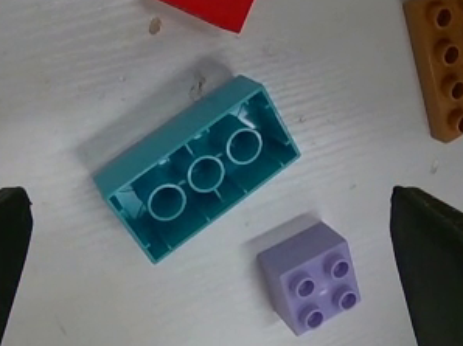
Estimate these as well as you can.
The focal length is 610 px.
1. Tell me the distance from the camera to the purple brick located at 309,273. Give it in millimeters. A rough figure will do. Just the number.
236
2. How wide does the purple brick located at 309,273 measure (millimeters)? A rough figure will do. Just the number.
36
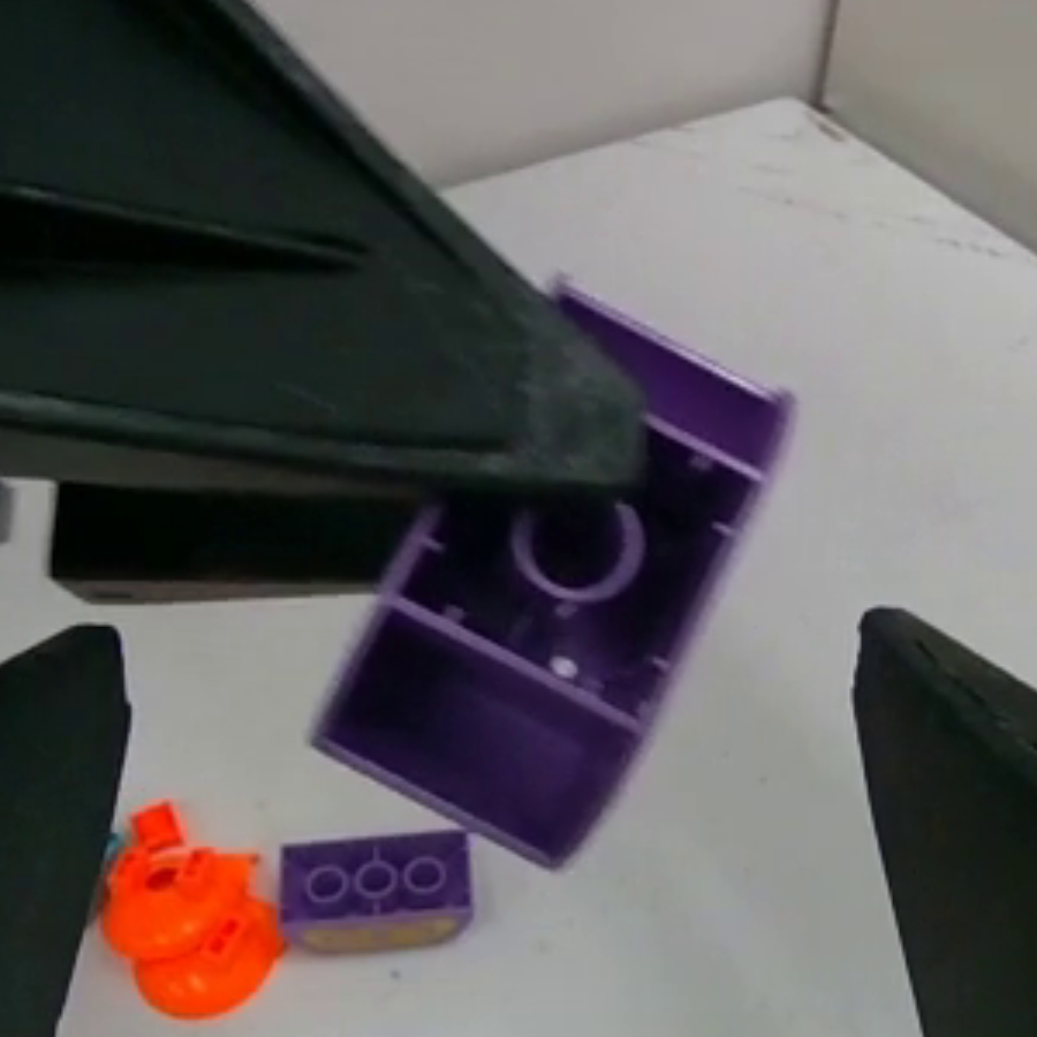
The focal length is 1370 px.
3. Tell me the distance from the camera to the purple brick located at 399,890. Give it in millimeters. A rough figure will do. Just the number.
444
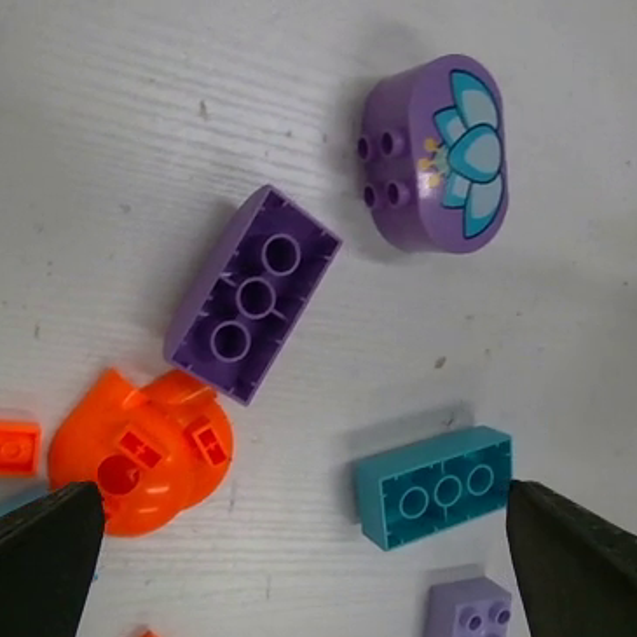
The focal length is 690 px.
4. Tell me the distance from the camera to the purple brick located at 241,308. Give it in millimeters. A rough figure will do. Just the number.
217
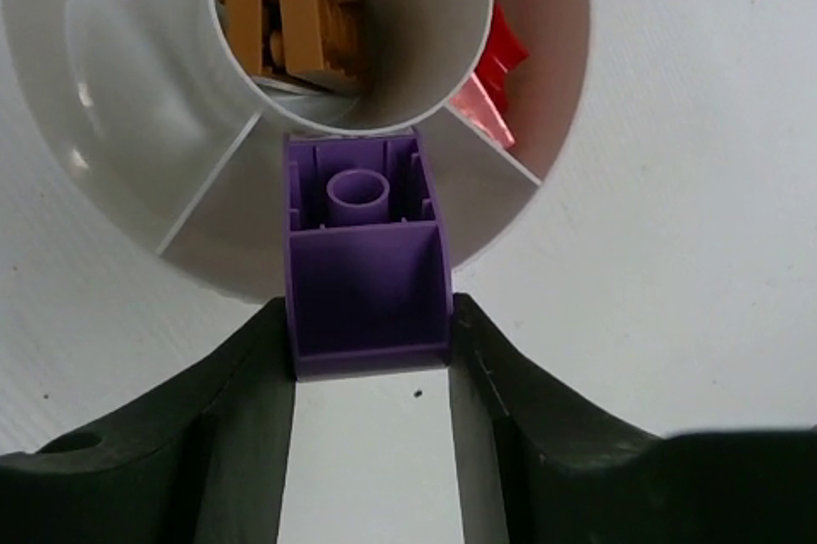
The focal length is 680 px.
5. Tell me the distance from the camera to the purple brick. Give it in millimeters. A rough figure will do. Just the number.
137
